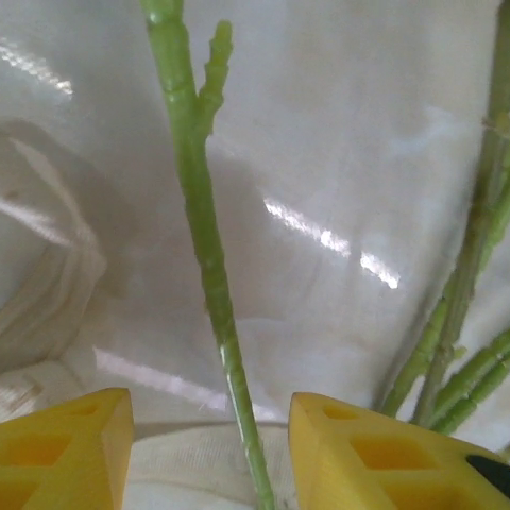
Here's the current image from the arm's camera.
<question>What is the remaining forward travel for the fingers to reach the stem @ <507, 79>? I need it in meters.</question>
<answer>0.039</answer>
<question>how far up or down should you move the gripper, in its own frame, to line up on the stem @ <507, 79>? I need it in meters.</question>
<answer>up by 0.067</answer>
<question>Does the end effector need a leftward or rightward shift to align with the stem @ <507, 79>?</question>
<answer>right</answer>
